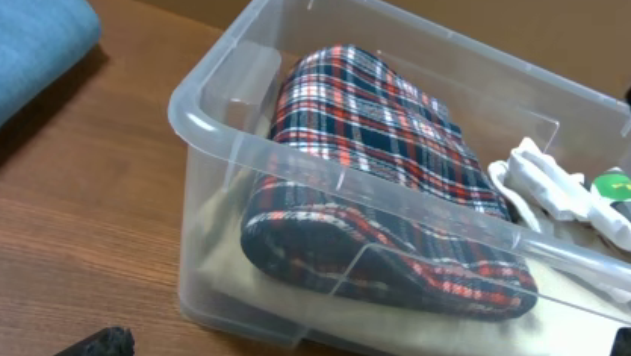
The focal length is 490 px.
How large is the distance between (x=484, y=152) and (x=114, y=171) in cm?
32.7

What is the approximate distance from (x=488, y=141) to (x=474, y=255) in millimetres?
261

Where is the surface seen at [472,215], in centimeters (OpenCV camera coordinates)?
(6.9, 1.7, 20.9)

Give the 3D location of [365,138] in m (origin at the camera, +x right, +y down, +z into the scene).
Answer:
(0.032, -0.025, 0.307)

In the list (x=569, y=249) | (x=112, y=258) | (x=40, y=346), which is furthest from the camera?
(x=112, y=258)

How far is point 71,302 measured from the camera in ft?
0.89

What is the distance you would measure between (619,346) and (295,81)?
0.30 m

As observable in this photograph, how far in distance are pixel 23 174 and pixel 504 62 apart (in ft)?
1.23

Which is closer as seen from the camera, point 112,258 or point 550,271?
point 550,271

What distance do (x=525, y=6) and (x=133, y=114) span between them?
0.44 meters

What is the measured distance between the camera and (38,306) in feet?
0.87

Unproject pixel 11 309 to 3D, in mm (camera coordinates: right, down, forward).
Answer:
(-149, 65, 260)

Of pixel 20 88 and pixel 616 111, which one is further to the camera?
pixel 616 111

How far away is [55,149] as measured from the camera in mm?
358

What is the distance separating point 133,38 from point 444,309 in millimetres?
412

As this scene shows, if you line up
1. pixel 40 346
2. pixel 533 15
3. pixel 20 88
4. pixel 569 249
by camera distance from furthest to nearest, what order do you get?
1. pixel 533 15
2. pixel 20 88
3. pixel 40 346
4. pixel 569 249

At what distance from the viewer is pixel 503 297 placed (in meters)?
0.25

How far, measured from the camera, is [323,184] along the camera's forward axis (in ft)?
0.67

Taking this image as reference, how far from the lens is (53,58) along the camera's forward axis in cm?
38.4

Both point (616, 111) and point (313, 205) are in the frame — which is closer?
point (313, 205)

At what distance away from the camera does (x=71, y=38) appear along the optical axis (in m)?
0.41

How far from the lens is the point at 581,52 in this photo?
0.58m

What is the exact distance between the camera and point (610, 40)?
1.867 ft
